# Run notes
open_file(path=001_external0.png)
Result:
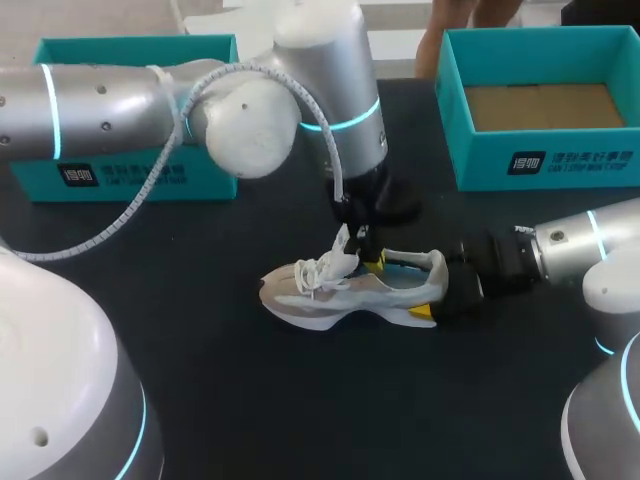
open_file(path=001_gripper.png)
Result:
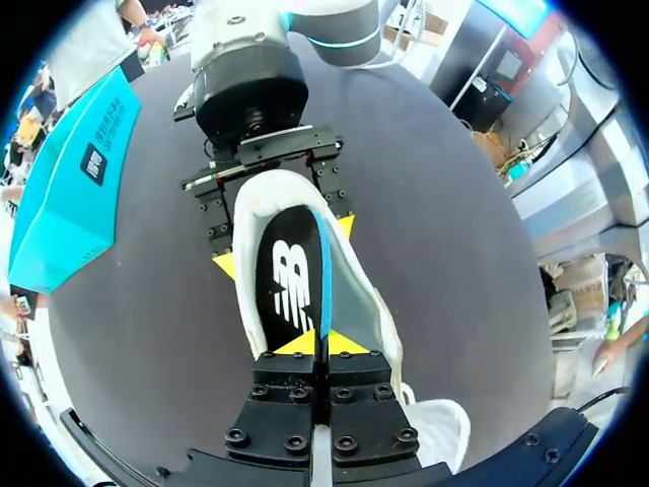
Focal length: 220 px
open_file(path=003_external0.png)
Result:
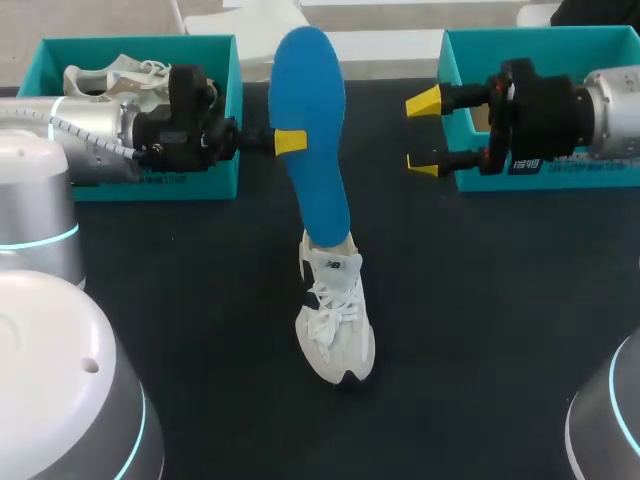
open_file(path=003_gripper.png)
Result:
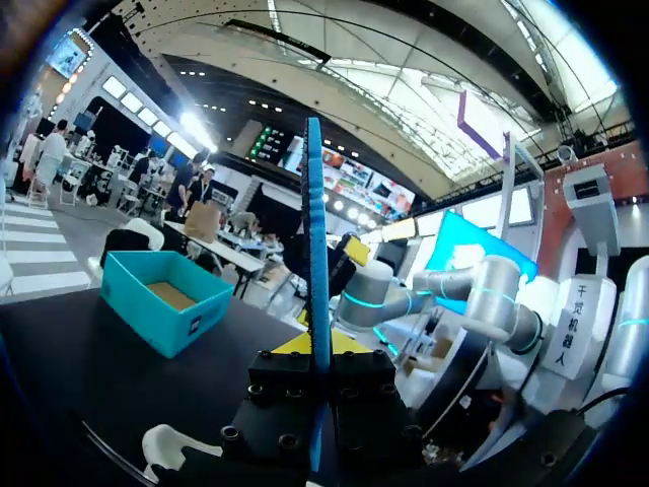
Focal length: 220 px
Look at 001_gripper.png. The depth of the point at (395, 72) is 351 mm.
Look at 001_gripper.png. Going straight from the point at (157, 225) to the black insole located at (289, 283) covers 211 mm.
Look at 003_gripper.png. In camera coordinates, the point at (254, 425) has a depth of 49 mm.
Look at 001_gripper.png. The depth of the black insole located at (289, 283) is 119 mm.
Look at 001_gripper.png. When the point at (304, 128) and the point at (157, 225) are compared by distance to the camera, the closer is the point at (304, 128).
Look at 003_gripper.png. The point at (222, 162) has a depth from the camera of 6299 mm.
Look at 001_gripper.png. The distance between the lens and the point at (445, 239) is 239 mm.
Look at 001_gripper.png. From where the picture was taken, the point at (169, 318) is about 181 mm away.
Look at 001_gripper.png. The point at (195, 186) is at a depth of 142 mm.
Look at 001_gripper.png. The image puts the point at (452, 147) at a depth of 292 mm.
